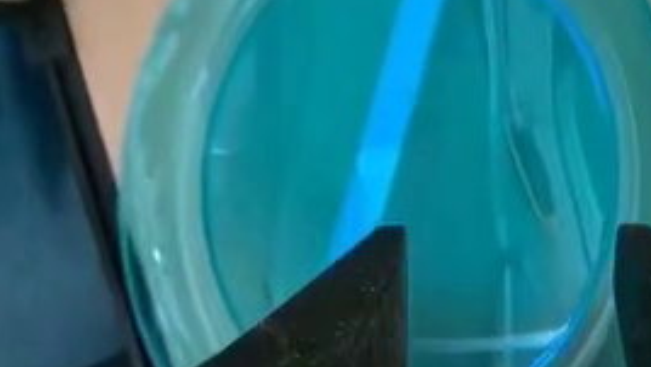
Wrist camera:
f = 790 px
Q: Compute the norm of the vector from the surface at (523, 195) to the surface at (630, 185). I need it in millimetres.
A: 27 mm
Q: Length of the straight line joining the surface at (251, 127) and the surface at (210, 329) (millimetres)?
A: 66 mm
Q: Depth to the surface at (32, 324), please. I need it in millimetres.
A: 374 mm
Q: How far is the surface at (630, 185) from where the picture was taken (millimetres)?
A: 172 mm
Q: If I drew a straight line from the surface at (572, 159) to the surface at (32, 324), how long would it be (millimetres)?
A: 276 mm
